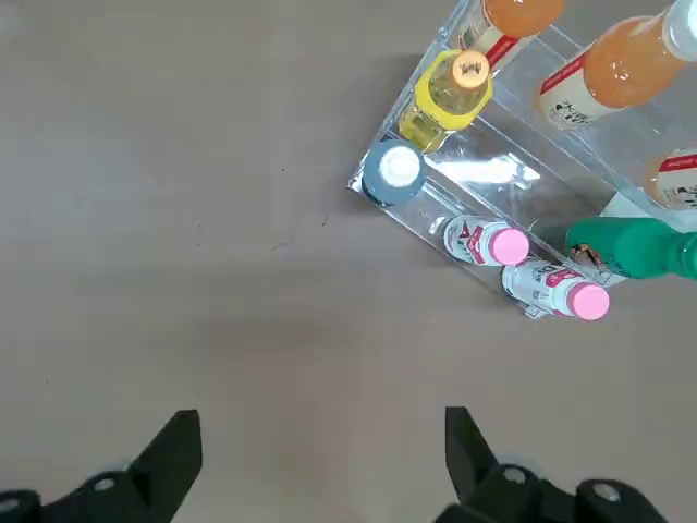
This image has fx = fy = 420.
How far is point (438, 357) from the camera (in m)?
0.67
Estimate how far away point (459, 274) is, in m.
0.66
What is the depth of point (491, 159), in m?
0.56
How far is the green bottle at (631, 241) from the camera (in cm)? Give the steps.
Physical size ≈ 6.1 cm
Opposite edges: (630, 277), (632, 218)
Size in the image = √((632 − 630)² + (277 − 218)²) = 59 px
Distance from the camera = focal length × physical size / size in the image = 420 × 6.1 / 59 = 43.4 cm
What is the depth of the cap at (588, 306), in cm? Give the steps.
Physical size ≈ 3.9 cm
Opposite edges: (588, 283), (588, 319)
Size in the image = 319 − 283 = 36 px
Distance from the camera = focal length × physical size / size in the image = 420 × 3.9 / 36 = 45.5 cm
